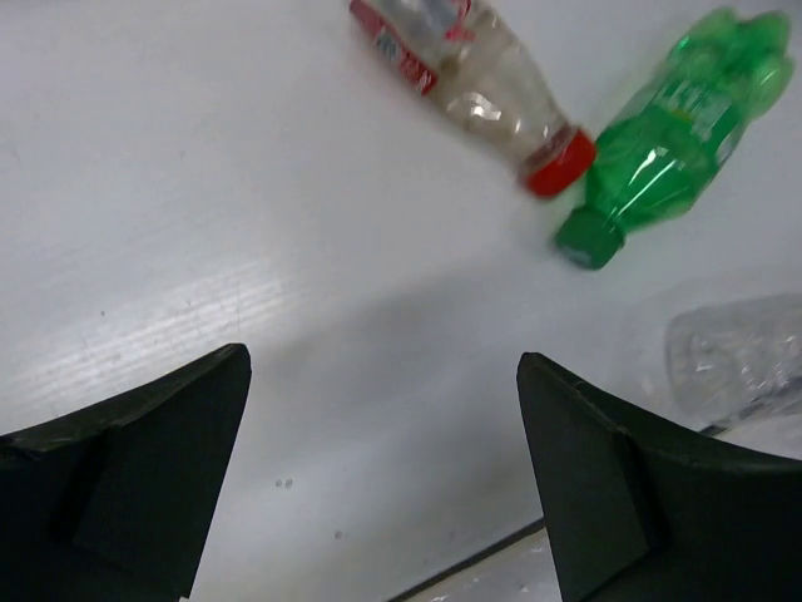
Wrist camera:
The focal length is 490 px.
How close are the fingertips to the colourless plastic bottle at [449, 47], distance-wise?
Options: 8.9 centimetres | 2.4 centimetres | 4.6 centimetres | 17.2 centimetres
17.2 centimetres
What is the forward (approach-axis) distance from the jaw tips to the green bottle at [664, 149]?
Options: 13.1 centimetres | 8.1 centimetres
13.1 centimetres
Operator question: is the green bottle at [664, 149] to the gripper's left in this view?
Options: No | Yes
No
